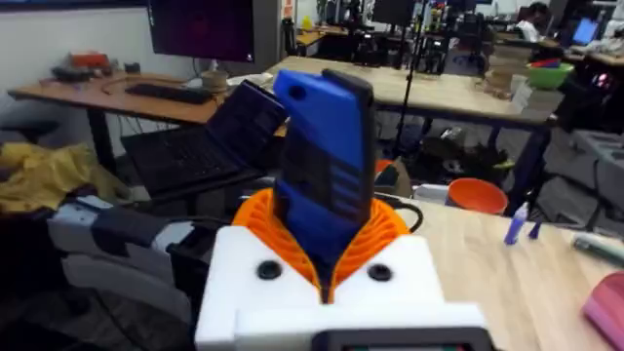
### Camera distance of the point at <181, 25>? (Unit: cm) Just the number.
166.7

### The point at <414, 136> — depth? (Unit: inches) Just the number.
99.7

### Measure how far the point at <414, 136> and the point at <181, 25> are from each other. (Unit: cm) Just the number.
164.4

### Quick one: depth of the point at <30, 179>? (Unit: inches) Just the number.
49.3

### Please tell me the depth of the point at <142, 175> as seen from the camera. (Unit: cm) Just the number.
82.1

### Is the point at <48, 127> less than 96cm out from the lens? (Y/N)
N

